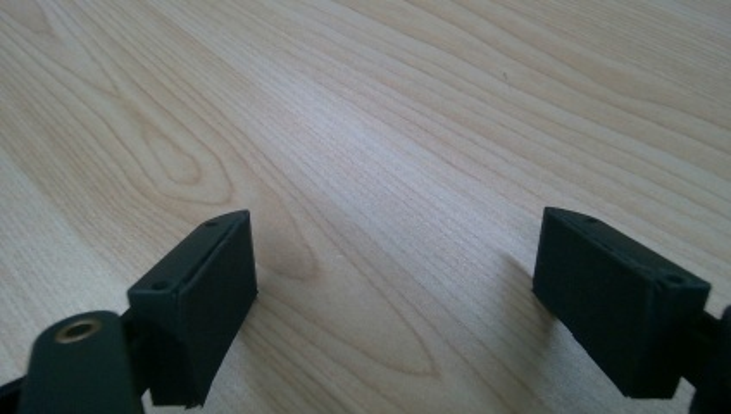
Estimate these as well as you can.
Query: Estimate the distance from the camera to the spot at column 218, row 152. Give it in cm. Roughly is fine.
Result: 13
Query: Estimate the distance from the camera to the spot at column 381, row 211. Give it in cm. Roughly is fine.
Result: 11
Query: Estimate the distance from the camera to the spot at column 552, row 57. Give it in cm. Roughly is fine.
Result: 15
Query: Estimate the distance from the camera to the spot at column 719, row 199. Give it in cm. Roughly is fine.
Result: 12
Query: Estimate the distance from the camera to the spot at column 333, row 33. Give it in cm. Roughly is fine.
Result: 15
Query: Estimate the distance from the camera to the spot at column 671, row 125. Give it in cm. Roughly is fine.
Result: 13
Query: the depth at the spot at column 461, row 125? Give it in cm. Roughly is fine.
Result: 13
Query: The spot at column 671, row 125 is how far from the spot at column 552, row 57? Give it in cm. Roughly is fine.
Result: 5
